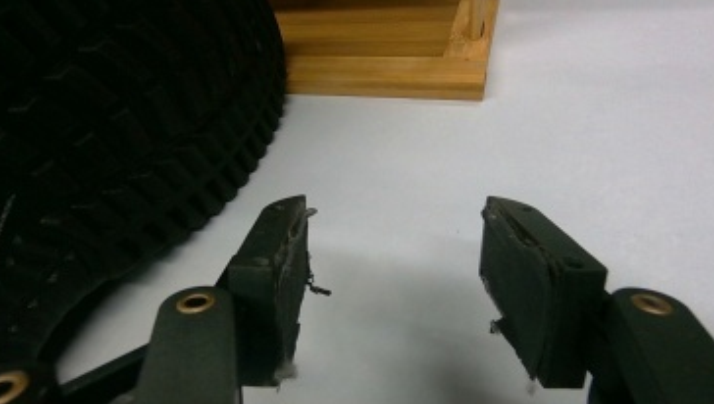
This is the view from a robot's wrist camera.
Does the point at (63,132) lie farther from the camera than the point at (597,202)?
no
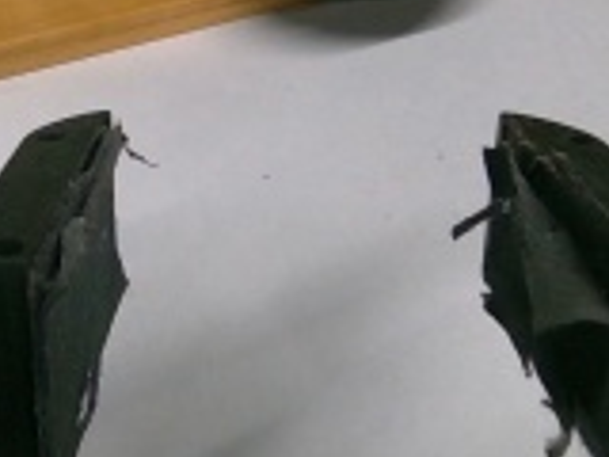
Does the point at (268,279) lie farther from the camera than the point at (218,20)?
no
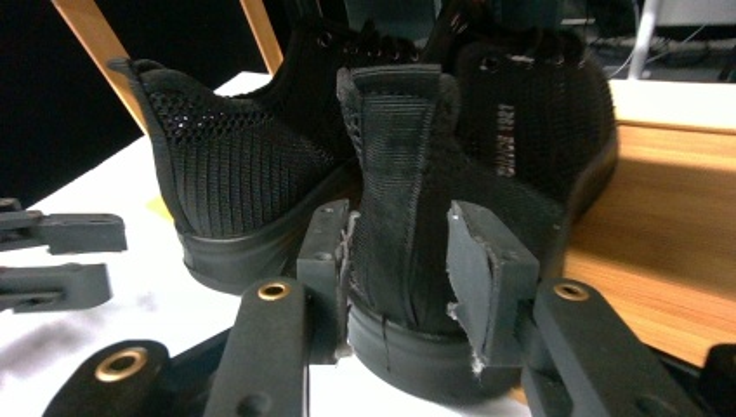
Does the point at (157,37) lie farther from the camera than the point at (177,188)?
yes
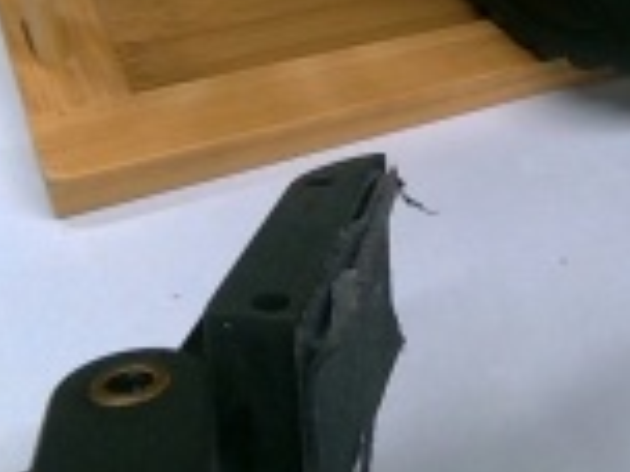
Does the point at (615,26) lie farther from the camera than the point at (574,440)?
yes
